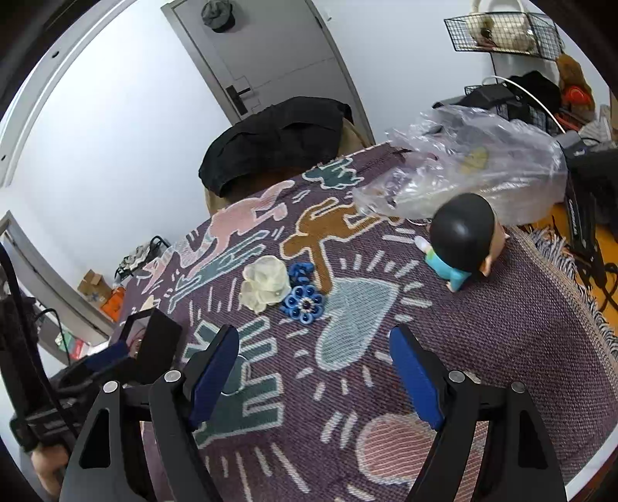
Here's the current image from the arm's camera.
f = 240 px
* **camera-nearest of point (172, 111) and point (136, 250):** Point (172, 111)
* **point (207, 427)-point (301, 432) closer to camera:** Point (301, 432)
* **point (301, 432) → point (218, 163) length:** 0.69 m
